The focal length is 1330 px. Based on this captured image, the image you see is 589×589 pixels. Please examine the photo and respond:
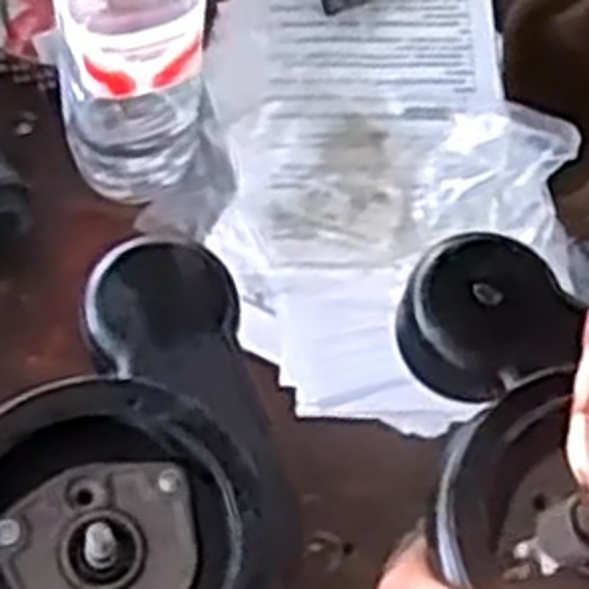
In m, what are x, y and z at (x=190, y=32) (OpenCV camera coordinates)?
(-0.045, -0.114, 0.573)

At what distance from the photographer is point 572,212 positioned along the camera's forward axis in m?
0.659

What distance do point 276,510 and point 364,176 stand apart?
0.285 meters

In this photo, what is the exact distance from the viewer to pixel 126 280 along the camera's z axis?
470 mm

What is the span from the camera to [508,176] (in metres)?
0.661

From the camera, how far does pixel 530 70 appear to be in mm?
712

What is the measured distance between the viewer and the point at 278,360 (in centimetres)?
65.2

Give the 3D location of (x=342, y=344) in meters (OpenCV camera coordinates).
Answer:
(0.023, 0.024, 0.653)

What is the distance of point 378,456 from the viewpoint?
642mm

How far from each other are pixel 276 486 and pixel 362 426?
207mm

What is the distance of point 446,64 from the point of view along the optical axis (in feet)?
2.351

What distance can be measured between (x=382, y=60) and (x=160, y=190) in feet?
0.470

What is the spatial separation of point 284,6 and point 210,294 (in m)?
0.307

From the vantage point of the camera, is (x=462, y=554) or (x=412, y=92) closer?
(x=462, y=554)

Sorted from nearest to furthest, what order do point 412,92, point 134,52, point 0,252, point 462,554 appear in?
1. point 462,554
2. point 134,52
3. point 0,252
4. point 412,92

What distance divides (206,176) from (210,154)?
14mm

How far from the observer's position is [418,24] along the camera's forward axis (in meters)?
0.724

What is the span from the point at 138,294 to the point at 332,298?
20.4 centimetres

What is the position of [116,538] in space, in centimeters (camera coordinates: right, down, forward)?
(-6.0, 8.2, 44.6)

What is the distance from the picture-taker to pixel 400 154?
0.696 meters

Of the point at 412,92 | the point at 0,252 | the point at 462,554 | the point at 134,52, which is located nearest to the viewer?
the point at 462,554

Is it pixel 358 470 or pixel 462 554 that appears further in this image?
pixel 358 470
